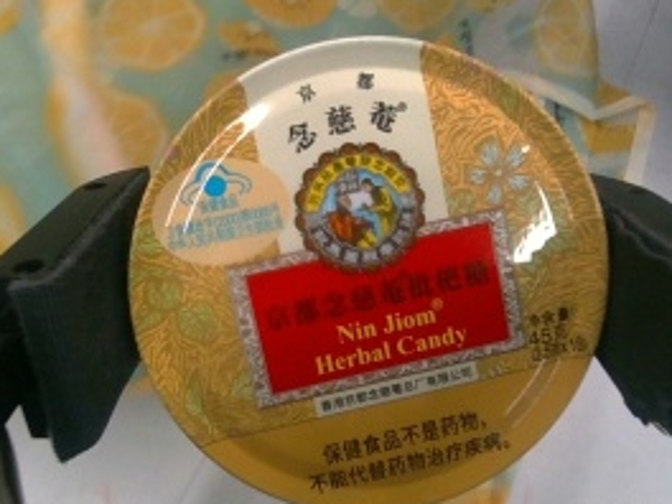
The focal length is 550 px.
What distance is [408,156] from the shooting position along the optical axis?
82 mm

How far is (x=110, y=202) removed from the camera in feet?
0.29

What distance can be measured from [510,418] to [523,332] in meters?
0.01

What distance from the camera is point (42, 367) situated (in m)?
0.07

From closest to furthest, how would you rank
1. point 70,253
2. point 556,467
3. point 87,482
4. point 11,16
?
point 70,253, point 87,482, point 556,467, point 11,16

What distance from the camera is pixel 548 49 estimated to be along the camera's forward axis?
0.26 m

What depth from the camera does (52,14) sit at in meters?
0.25

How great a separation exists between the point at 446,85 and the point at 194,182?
4.0 centimetres

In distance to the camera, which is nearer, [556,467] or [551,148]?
[551,148]

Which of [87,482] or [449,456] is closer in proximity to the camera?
[449,456]

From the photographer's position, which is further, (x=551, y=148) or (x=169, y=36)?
(x=169, y=36)

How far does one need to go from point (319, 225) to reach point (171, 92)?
0.613ft

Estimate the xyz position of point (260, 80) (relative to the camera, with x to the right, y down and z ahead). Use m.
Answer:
(-0.011, -0.025, 0.081)

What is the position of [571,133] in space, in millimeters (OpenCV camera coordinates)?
(111, -56, 265)

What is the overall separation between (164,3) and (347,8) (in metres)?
0.09

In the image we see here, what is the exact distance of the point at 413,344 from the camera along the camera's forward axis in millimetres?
81

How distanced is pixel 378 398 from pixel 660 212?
5.4 centimetres

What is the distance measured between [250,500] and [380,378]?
0.449 ft

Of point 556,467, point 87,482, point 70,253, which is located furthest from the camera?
point 556,467

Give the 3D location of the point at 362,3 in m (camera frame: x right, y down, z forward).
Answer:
(0.013, -0.123, 0.276)

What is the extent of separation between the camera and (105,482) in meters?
0.19

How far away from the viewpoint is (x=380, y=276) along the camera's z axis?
0.265ft

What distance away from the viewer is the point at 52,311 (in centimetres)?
7.0
